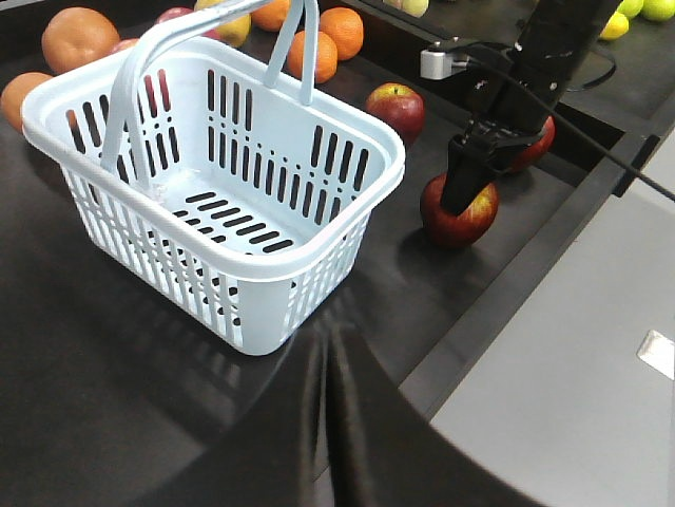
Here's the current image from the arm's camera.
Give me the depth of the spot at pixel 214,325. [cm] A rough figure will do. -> 42 centimetres.
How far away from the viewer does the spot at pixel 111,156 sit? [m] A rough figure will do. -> The depth is 0.36 metres.
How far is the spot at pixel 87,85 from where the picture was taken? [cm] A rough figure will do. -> Estimated at 43 centimetres.
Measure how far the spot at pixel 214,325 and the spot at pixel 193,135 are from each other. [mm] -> Best guess: 232 millimetres.
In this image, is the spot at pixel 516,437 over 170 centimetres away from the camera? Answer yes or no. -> No
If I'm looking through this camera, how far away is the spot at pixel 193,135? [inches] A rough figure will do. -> Estimated at 22 inches.
